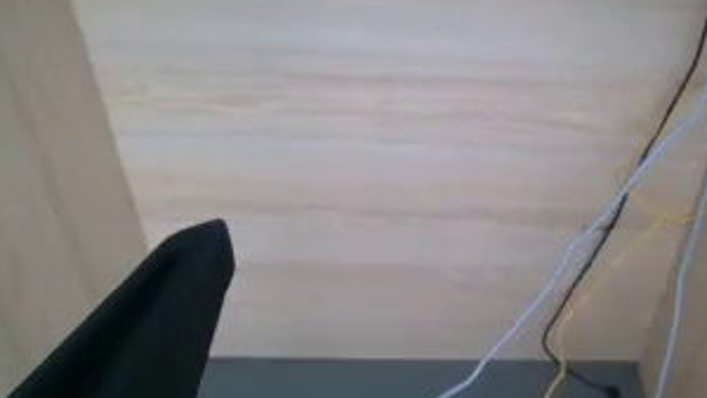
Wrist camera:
Which one is more distant from the lens: the point at 57,260 or the point at 288,161? Use a full sentence. -> In terms of distance to the camera, between the point at 57,260 and the point at 288,161 the larger belongs to the point at 288,161.
For this image, determine the depth of the point at 302,109. No need to be exact. Use a full sentence. -> Judging by eye, the point at 302,109 is 94 centimetres from the camera.
what depth is the point at 684,274 at
No need to be exact. Use a full sentence. -> Relative to the camera, the point at 684,274 sits at a depth of 99 centimetres.
How far back from the lens is the point at 194,177? No need to be exact. Use a full sentence. -> From where the picture was taken, the point at 194,177 is about 102 centimetres away.
What's the range from the camera to the point at 465,359? No need to be exact. Use a full sentence. -> The depth of the point at 465,359 is 118 centimetres.
Tell me the distance between the camera and the point at 599,347. No need to be exact. Use a full sentence. -> In this image, the depth of the point at 599,347 is roughly 116 centimetres.
